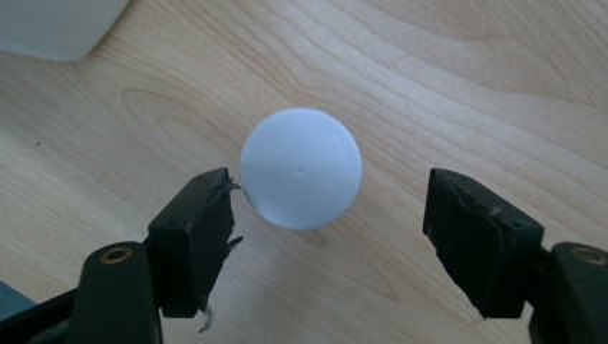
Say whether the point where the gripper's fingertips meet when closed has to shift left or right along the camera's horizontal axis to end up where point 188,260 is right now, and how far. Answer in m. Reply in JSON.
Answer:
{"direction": "left", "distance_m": 0.035}

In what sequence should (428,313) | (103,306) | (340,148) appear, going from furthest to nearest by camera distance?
(428,313), (340,148), (103,306)

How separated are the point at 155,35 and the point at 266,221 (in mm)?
105

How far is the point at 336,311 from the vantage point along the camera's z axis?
16.9 cm

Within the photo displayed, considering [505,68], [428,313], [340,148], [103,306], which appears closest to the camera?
[103,306]

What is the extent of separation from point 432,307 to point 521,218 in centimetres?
11.8

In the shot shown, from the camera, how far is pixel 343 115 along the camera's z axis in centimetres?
15.1

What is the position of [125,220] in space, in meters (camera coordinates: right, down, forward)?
(-0.094, 0.025, 0.164)

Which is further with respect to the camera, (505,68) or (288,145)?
(505,68)

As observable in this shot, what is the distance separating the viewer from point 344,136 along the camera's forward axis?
0.101m

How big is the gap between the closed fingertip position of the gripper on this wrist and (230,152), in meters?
0.066

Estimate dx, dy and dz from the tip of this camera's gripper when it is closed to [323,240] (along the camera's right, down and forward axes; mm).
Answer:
(2, 27, 50)

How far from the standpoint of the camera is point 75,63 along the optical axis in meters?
0.150

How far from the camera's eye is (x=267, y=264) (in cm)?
16.6

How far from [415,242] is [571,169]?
0.084 m

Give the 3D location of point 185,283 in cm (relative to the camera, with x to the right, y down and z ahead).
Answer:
(-2.7, 2.5, 7.1)

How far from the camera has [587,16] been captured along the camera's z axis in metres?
0.141

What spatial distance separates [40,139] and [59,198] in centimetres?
3.1

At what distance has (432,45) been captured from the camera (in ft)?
0.475

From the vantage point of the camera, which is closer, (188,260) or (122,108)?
(188,260)

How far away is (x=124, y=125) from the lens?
155mm

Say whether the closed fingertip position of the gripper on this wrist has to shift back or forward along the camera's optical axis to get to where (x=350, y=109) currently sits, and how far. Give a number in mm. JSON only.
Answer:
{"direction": "forward", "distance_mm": 39}

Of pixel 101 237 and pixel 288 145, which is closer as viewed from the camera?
pixel 288 145

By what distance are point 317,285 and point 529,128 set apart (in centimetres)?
13.3

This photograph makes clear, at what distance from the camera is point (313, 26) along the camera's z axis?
0.145 metres

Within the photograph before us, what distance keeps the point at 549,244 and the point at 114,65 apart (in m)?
0.237

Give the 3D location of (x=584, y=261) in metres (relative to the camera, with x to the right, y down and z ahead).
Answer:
(0.057, 0.018, 0.062)
